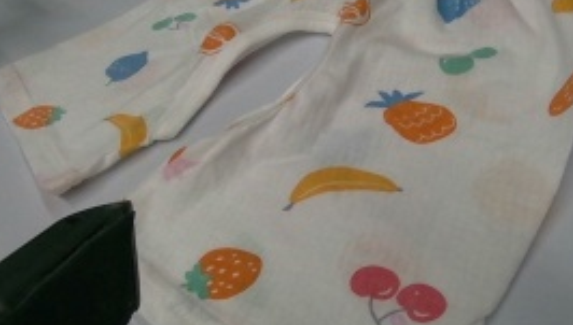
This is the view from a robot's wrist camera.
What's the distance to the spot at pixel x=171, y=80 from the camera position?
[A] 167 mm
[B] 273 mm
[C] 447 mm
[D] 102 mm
B
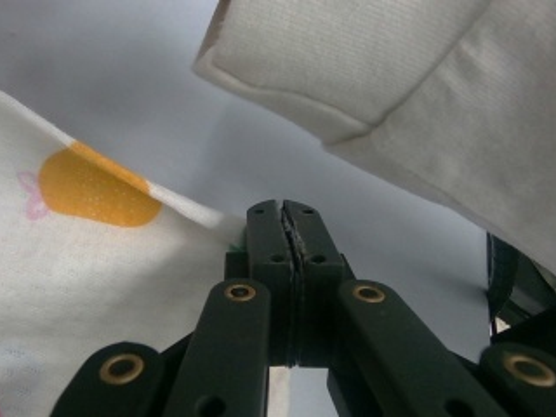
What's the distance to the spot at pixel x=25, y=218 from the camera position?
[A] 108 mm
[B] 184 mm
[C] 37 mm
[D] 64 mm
A
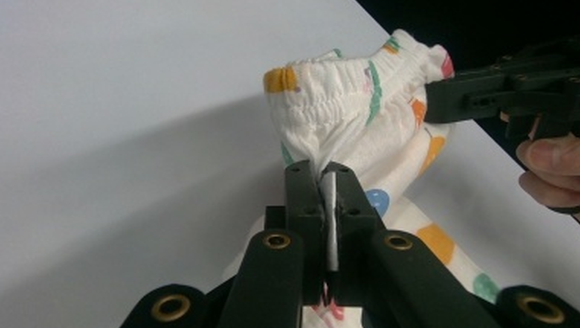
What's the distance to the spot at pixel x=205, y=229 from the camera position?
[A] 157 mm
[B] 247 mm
A
